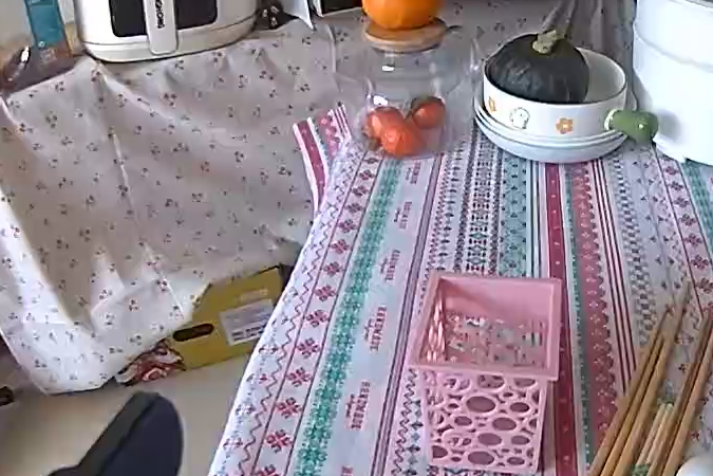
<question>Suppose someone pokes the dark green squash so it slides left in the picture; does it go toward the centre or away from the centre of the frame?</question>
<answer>toward the centre</answer>
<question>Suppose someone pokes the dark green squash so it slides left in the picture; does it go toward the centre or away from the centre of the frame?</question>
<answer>toward the centre</answer>
